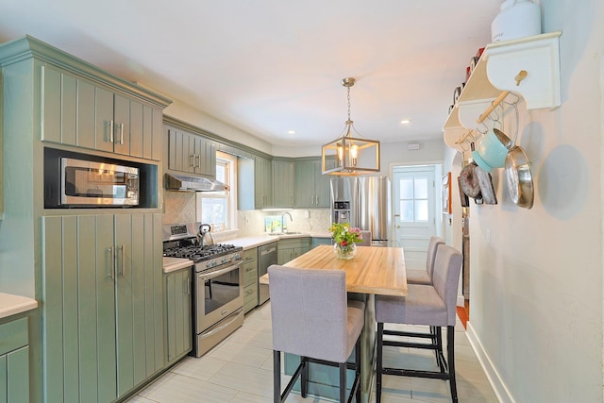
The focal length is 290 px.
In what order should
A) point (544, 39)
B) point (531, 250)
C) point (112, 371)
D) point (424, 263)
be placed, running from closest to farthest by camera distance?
point (544, 39) < point (531, 250) < point (112, 371) < point (424, 263)

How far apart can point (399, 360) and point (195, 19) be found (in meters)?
3.04

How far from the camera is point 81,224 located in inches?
69.1

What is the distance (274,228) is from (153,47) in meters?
3.63

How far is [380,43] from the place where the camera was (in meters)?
1.95

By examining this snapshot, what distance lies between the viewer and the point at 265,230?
5.20 metres

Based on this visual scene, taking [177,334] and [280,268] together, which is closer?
[280,268]

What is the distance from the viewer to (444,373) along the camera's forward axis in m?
1.97

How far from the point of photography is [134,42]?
191 centimetres

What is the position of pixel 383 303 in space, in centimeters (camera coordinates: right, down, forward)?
(59, 74, 209)

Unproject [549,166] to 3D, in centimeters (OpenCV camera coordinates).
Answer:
(113, -16, 132)

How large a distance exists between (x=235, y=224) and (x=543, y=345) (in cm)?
378

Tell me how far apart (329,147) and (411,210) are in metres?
3.61

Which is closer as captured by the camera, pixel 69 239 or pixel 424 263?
pixel 69 239

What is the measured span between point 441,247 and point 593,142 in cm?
152

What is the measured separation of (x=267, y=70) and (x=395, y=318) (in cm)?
213

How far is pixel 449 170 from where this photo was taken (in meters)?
4.34

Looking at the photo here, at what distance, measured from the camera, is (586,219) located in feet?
3.52

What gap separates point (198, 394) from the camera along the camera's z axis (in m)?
2.13

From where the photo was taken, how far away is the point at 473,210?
8.90ft

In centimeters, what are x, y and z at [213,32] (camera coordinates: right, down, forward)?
(-55, -106, 180)

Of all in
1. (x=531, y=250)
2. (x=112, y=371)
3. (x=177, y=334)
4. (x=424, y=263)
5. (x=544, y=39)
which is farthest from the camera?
(x=424, y=263)

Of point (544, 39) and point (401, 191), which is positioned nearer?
point (544, 39)
